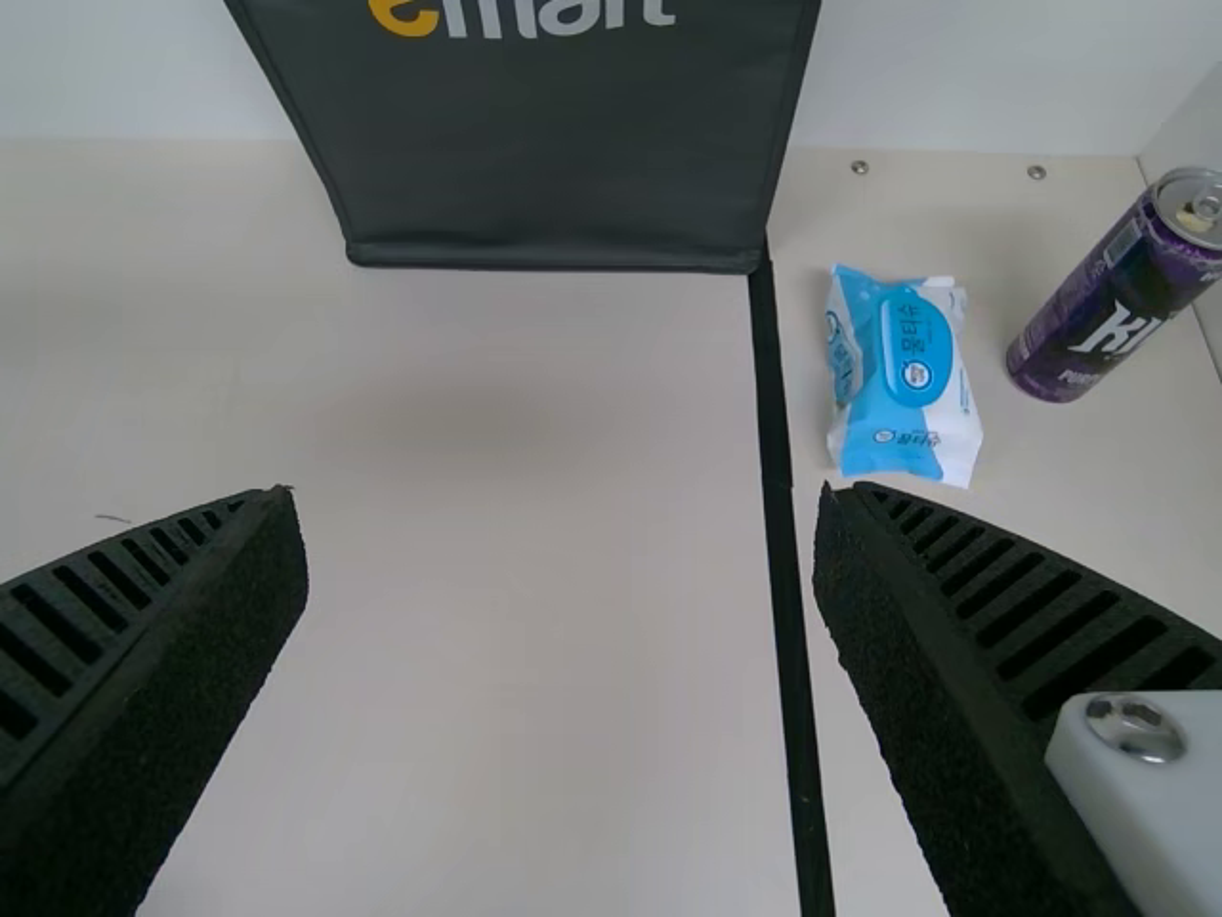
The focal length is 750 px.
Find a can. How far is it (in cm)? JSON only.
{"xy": [1156, 262], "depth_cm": 37.9}
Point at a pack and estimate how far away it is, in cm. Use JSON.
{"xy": [905, 415], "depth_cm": 43.4}
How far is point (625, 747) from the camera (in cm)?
40.1
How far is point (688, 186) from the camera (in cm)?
47.4
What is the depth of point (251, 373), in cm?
49.6
